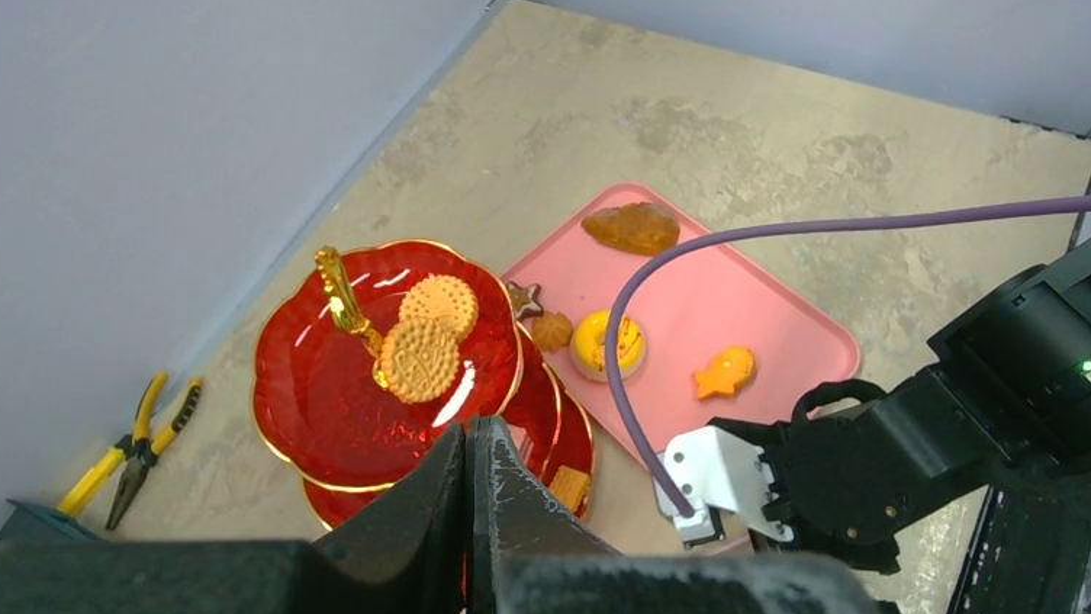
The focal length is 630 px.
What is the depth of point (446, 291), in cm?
38.3
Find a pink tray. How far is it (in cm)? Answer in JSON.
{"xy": [711, 305], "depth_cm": 60.1}
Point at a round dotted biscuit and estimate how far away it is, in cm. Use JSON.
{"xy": [417, 359], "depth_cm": 34.6}
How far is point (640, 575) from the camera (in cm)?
3.3
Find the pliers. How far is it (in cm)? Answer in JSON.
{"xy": [140, 449], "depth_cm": 62.8}
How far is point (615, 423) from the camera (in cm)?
56.3
